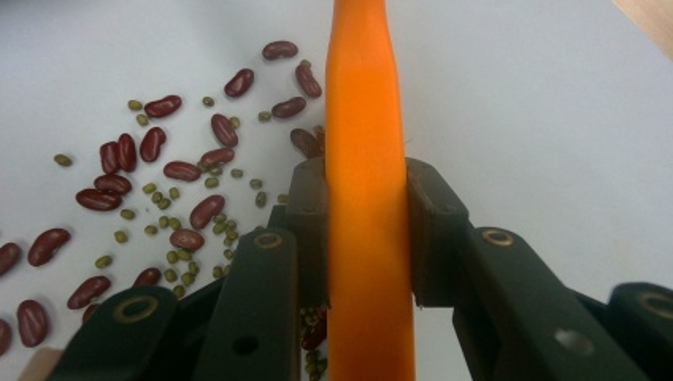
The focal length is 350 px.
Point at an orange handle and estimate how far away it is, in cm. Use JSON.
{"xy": [370, 319], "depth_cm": 8.2}
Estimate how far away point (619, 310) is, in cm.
5.8
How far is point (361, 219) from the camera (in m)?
0.09
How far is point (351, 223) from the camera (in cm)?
8.6
